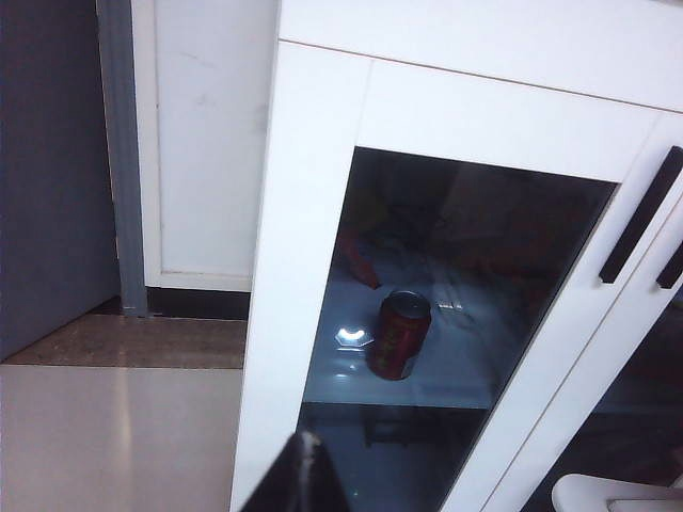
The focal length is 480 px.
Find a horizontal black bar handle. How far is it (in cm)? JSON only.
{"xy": [610, 272], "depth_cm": 50.4}
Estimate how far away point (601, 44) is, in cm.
38.0
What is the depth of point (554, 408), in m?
0.648
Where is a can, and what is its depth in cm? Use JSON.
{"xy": [403, 309], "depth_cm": 58.9}
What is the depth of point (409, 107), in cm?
39.6
